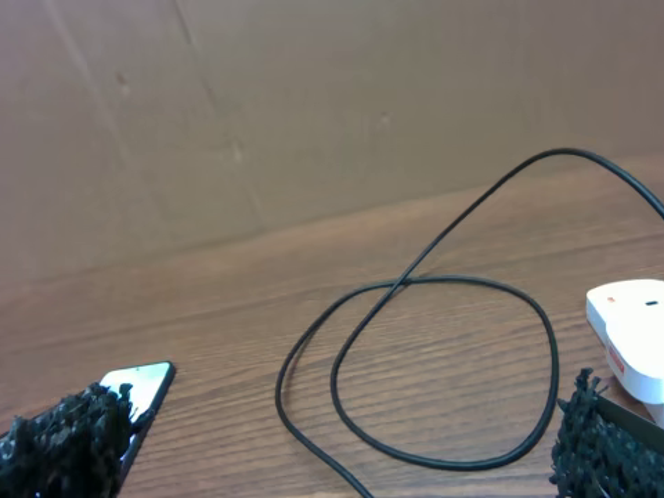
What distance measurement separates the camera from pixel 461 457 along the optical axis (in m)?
0.280

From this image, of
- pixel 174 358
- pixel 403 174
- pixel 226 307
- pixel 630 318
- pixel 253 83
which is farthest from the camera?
pixel 403 174

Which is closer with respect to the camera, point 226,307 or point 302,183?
point 226,307

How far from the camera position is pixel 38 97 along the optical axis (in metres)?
0.556

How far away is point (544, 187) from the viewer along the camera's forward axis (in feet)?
1.714

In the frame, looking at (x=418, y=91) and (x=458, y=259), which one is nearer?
(x=458, y=259)

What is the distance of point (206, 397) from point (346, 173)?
0.318 m

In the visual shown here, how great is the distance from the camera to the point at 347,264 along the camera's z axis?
0.499 m

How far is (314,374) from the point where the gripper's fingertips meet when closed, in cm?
29.0

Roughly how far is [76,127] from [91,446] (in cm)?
59.4

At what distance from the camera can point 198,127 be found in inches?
22.04

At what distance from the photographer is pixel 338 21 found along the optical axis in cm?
48.3

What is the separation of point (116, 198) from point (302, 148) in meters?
0.269

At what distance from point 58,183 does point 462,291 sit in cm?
54.7

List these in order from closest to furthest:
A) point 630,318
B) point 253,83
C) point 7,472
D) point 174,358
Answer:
point 7,472
point 630,318
point 174,358
point 253,83

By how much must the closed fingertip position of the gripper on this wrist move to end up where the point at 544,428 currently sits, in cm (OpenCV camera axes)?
(13.0, 7.8, 18.1)

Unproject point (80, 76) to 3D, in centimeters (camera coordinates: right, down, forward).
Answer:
(-29.7, -20.4, 53.9)

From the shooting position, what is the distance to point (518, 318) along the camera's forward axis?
1.191 feet

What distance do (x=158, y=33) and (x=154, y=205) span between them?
0.222m

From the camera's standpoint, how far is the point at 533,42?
0.476 metres

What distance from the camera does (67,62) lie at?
0.531 meters

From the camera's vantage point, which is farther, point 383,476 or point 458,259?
point 458,259

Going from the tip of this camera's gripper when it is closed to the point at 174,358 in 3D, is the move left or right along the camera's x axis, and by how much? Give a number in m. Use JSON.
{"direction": "left", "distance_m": 0.156}

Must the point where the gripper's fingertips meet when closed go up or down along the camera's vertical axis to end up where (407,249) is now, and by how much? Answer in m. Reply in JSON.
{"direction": "up", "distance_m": 0.034}

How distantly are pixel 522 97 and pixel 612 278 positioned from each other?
0.244 meters

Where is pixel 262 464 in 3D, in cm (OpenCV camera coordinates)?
(-4.9, 15.1, 31.7)

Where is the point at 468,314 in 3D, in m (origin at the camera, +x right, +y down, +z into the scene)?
(0.118, 0.057, 0.382)
